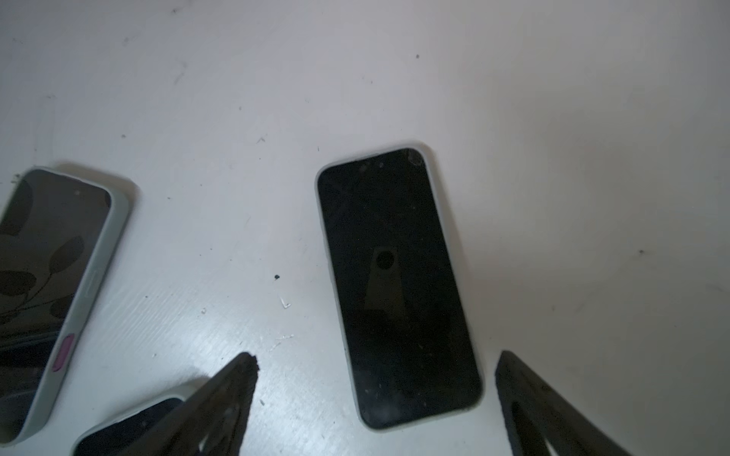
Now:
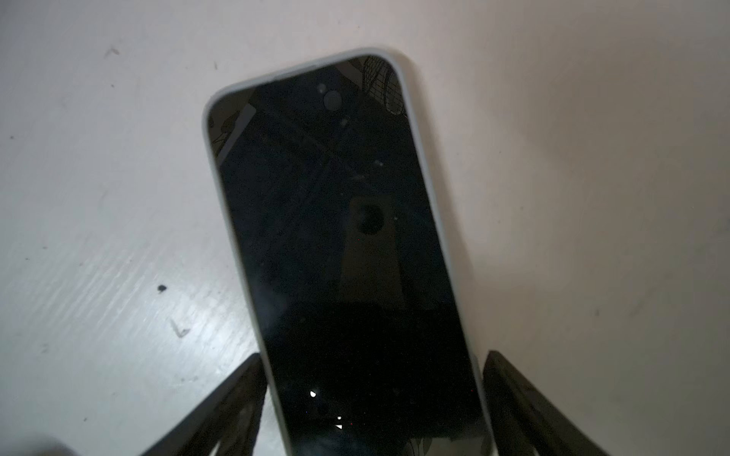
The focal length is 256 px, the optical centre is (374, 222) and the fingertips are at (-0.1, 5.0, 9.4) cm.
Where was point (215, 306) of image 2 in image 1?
[307, 290]
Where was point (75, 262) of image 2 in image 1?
[228, 258]
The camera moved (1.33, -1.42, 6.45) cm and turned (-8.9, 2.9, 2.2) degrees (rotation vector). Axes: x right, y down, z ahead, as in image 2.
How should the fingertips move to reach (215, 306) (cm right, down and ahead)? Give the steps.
Same point in image 1: (307, 290)
Lens distortion: small
Without the rotation = (307, 290) rotated by (8.9, -2.9, -2.2) degrees = (297, 252)
Parallax in x = 297 − 215 = 82 px
Pixels from centre = 297 − 374 = -77 px
Depth = (focal length × move right − pixels from centre × move ahead) / parallax = (256 × 1.33 − (-77) × 6.45) / 82 = (340.48 − (-496.65)) / 82 = 837.13 / 82 = 10.2 cm
Right of the camera ≈ -6.3 cm
Down from the camera ≈ 3.2 cm
From the fingertips = (right, down, depth) − fingertips = (-6.3, 3.2, 10.2) − (-0.1, 5.0, 9.4) = (-6.2, -1.8, 0.8) cm
Is that point where the fingertips would close? no
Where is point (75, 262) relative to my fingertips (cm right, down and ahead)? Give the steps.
Same point in image 1: (228, 258)
Lens distortion: small
Without the rotation = (228, 258) rotated by (8.9, -2.9, -2.2) degrees = (213, 224)
Parallax in x = 213 − 75 = 138 px
Pixels from centre = 213 − 374 = -161 px
Depth = (focal length × move right − pixels from centre × move ahead) / parallax = (256 × 1.33 − (-161) × 6.45) / 138 = (340.48 − (-1038.45)) / 138 = 1378.93 / 138 = 10.0 cm
Right of the camera = (x − centre x) × depth / focal length = (75 − 374) × 10.0 / 256 = -11.7 cm
Down from the camera = (y − centre y) × depth / focal length = (262 − 222) × 10.0 / 256 = 1.6 cm
From the fingertips = (right, down, depth) − fingertips = (-11.7, 1.6, 10.0) − (-0.1, 5.0, 9.4) = (-11.6, -3.4, 0.6) cm
Is that point where the fingertips would close? no
